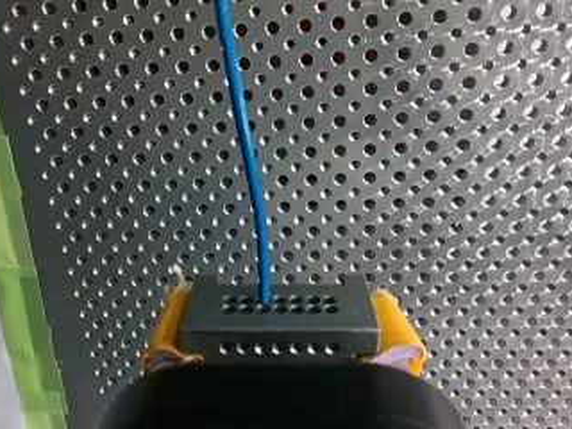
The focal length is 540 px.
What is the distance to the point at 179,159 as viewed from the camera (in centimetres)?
37.6

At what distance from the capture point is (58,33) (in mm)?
346

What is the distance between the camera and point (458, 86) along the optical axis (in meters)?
0.345

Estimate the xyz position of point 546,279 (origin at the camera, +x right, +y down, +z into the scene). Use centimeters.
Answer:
(18.9, 4.8, 39.7)

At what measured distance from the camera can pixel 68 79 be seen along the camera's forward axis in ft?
1.173

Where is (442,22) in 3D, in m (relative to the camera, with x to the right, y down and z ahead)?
(0.094, -0.115, 0.331)

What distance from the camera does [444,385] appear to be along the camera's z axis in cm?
44.6

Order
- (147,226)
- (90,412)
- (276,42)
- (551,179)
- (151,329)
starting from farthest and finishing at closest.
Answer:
(90,412), (151,329), (147,226), (551,179), (276,42)

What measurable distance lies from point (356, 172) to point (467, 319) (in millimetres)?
148

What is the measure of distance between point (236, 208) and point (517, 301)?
220 mm

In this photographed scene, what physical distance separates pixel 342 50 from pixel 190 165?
0.128 m

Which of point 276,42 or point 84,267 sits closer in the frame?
point 276,42

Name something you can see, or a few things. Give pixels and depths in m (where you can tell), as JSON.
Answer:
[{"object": "table", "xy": [471, 179], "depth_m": 0.369}, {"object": "connector", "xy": [279, 313]}]

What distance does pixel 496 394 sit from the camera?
44.3 cm

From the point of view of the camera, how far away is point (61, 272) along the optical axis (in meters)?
0.421

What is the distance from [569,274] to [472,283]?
2.69 inches

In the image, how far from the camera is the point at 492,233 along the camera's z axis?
0.384 meters

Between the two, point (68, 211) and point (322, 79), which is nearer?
point (322, 79)
